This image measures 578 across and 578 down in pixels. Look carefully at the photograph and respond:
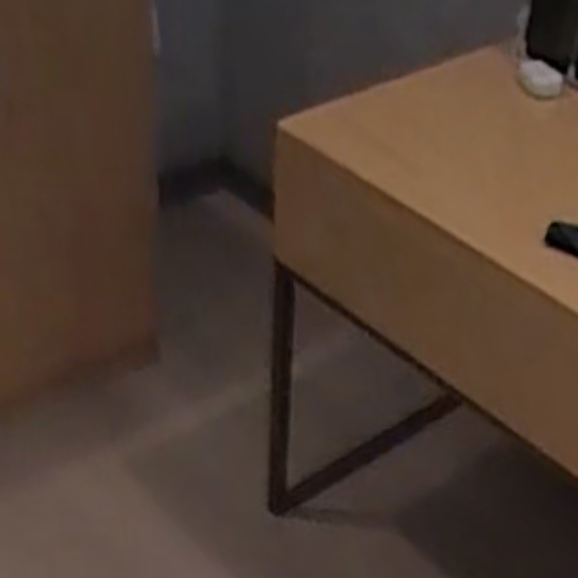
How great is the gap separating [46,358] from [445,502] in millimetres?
569

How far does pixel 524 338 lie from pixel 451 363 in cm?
11.7

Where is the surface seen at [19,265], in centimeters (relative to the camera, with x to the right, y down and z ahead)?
(-31.7, -2.7, 137.0)

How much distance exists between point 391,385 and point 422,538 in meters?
0.232

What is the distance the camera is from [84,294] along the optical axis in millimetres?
1379

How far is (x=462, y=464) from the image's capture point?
1.551m

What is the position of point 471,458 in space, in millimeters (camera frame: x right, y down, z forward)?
(254, 237, 1547)

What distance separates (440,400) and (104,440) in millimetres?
473

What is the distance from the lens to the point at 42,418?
1.578 meters

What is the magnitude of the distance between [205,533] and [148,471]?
0.118 metres

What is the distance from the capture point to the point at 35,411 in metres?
1.582

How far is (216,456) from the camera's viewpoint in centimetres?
156.8

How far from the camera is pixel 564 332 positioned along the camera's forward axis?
1.026m

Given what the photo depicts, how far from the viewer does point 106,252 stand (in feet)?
4.206

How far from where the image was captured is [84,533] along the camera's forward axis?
5.046ft

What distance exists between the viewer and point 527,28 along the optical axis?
1535 mm

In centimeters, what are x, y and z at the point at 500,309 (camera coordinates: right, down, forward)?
(20.4, 1.9, 107.3)
